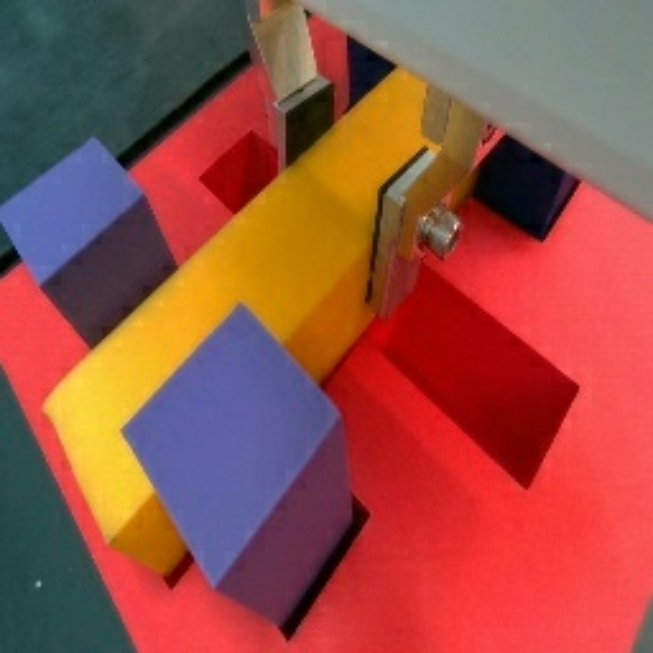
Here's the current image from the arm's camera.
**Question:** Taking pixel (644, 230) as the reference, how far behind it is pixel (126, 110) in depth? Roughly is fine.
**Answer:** Approx. 133 millimeters

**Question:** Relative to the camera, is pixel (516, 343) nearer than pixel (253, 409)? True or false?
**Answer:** False

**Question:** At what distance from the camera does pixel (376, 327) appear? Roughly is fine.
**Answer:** Approx. 157 millimeters

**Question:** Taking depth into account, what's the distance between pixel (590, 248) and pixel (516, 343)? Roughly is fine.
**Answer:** Approx. 43 millimeters

